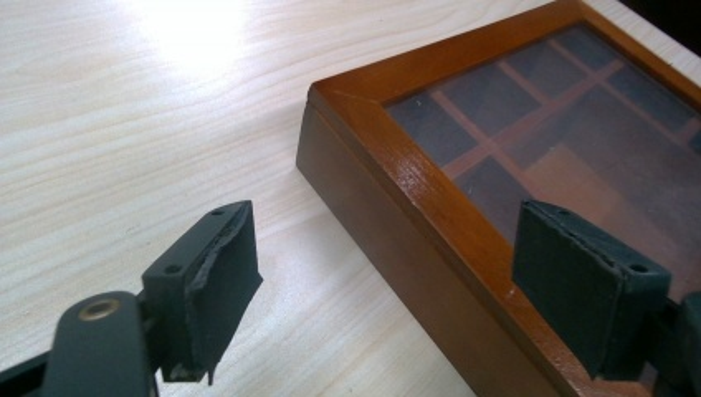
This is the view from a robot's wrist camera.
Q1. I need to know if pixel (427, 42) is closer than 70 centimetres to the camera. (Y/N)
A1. Y

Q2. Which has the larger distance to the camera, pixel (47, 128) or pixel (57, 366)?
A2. pixel (47, 128)

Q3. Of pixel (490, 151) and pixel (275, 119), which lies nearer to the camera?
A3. pixel (490, 151)

